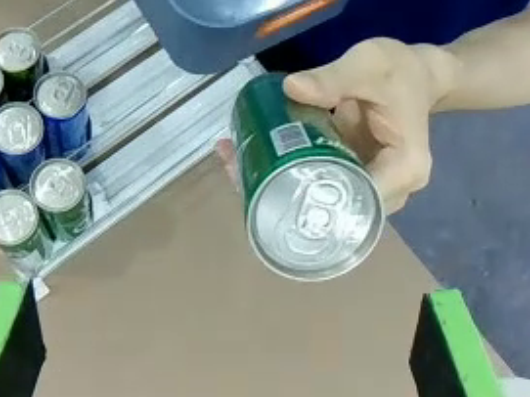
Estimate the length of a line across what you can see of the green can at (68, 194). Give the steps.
Physical size ≈ 5.0 cm
Opposite edges: (39, 210), (86, 186)
Apparent size = sqrt((86 - 39)^2 + (210 - 186)^2) = 53 px
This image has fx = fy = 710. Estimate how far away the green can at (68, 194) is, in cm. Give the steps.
Distance = focal length * physical size / apparent size = 710 * 5.0 / 53 = 67.0 cm
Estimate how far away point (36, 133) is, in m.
0.69
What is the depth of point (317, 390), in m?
0.70
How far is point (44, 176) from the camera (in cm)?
67.2
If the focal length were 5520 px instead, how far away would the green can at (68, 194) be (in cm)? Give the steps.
Distance = focal length * physical size / apparent size = 5520 * 5.0 / 53 = 520.8 cm
